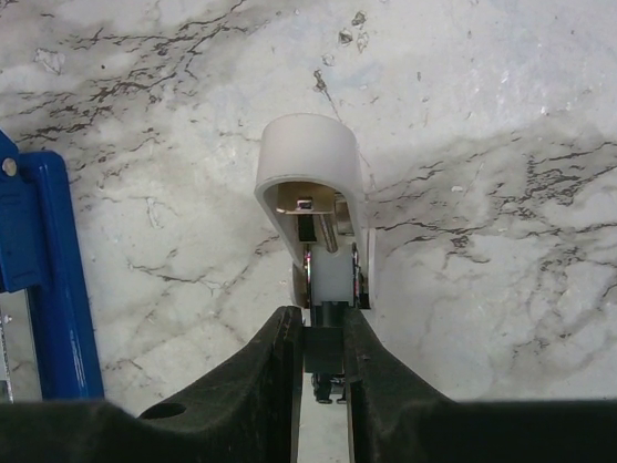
the blue stapler horizontal side vs hand:
Left
axial distance tip to the blue stapler:
3.6 cm
